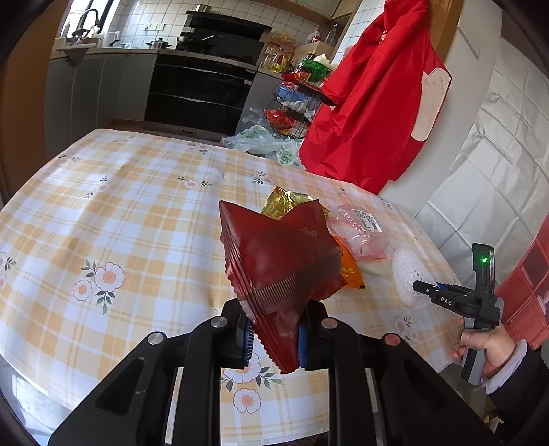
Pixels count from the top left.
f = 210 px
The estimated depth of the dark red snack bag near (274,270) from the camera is 8.4 centimetres.
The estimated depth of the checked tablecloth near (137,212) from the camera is 25.9 centimetres.
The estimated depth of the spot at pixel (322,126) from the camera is 73.6 centimetres.
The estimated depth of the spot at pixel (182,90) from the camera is 139.9 centimetres.
